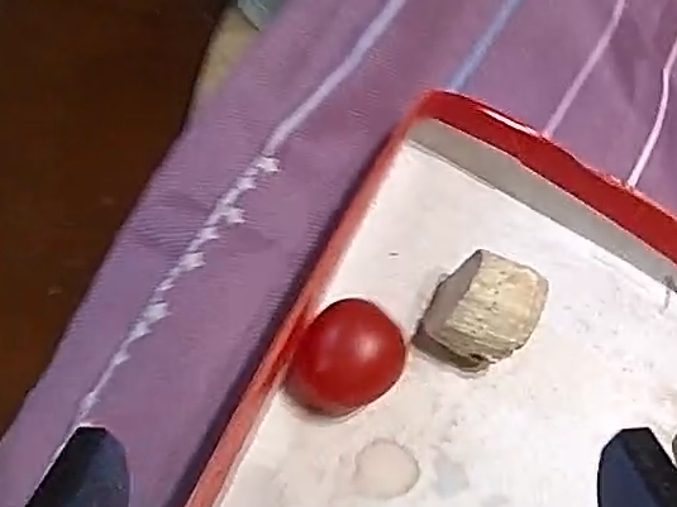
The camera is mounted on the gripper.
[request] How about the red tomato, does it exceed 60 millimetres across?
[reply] nope
